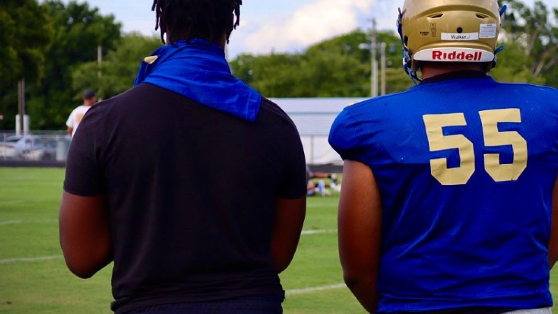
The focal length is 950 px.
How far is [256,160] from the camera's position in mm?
2826

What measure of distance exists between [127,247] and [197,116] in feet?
1.43

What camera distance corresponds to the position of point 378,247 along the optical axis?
2.92 meters

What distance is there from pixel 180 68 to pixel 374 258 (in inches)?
32.7

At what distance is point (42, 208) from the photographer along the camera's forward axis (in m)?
18.8

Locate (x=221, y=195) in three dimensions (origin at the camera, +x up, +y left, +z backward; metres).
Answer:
(-0.11, 0.17, -2.78)

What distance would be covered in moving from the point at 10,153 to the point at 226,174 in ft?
161

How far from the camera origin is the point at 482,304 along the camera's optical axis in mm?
2730

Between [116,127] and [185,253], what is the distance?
416mm

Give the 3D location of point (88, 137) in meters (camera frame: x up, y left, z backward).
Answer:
(0.06, 0.55, -2.78)

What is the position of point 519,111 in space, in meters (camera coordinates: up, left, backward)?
(0.14, -0.73, -2.84)

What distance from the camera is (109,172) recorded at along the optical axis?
9.14ft

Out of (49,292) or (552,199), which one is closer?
(552,199)

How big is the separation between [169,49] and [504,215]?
3.78 feet

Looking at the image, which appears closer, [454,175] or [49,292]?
[454,175]

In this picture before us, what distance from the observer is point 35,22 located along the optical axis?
6066 centimetres

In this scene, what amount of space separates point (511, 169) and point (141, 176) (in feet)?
3.58

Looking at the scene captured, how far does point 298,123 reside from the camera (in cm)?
4692

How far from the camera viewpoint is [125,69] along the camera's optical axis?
78.8 m

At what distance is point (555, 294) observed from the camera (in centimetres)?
890
